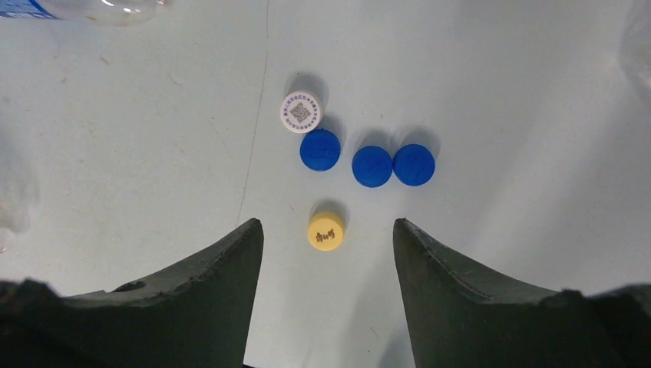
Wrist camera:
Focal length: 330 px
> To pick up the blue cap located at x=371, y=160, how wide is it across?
My estimate is 2.8 centimeters.
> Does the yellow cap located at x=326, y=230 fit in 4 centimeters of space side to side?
yes
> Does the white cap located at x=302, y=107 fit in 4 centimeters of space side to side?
yes
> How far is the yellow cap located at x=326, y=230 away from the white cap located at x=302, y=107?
My estimate is 9.5 centimeters.
